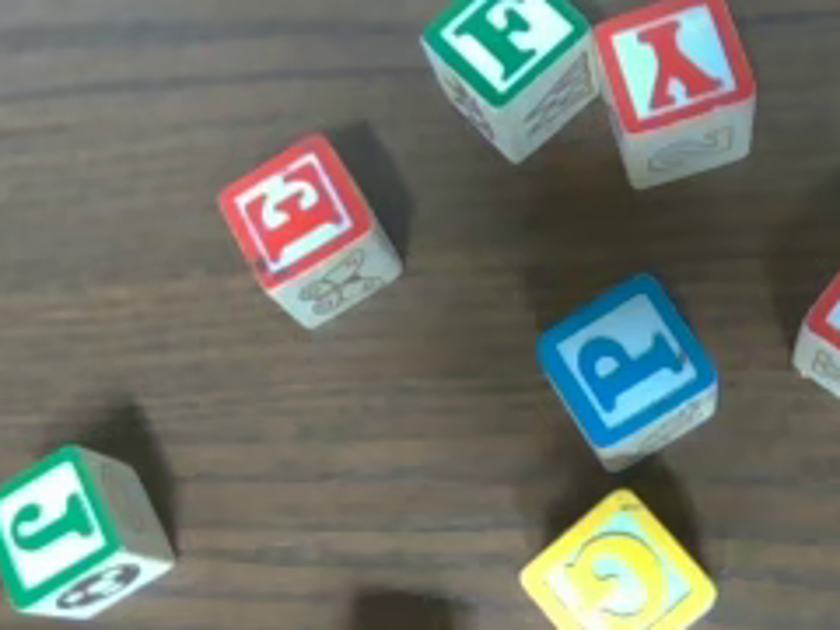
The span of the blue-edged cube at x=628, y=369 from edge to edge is 0.030 m.
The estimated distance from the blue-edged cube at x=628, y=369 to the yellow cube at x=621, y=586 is 0.046 m.
